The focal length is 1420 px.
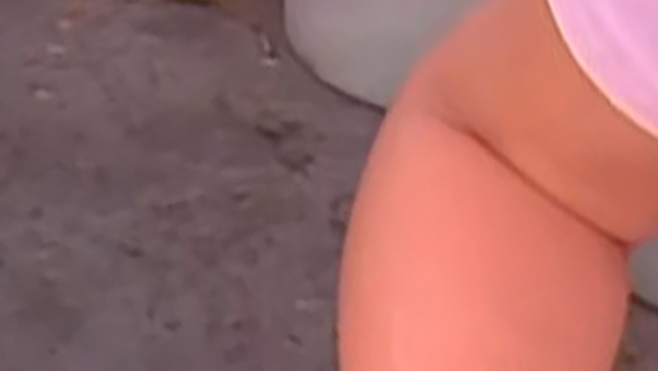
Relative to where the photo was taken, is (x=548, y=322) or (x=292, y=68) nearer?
(x=548, y=322)

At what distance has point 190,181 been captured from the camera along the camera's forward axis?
1347mm

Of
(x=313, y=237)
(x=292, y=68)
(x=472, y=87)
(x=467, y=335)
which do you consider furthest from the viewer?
(x=292, y=68)

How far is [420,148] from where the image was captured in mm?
396

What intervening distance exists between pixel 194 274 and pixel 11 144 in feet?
0.796

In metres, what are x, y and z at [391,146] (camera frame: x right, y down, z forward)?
(0.018, -0.011, 0.403)

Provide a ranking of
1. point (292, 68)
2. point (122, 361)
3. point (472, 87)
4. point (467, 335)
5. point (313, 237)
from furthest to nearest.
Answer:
point (292, 68), point (313, 237), point (122, 361), point (472, 87), point (467, 335)

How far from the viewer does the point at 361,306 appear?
0.368 metres

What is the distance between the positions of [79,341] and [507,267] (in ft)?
2.878

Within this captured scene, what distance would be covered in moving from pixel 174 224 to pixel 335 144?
8.22 inches

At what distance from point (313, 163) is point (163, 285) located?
22.5cm

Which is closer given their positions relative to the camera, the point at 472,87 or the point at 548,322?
the point at 548,322

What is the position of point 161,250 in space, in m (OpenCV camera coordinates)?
(-0.153, 0.060, 1.292)

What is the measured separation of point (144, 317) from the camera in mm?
1227

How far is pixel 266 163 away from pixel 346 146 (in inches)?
3.59

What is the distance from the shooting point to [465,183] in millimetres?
380

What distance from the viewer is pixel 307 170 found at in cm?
139.7

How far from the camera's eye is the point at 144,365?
3.859 feet

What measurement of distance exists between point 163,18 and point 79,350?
47.5 cm

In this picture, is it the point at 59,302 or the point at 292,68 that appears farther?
the point at 292,68

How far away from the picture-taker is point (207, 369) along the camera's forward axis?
3.884 feet

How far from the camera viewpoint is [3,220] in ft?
4.212

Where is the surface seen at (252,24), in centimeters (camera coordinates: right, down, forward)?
(-8.2, -17.5, 153.7)
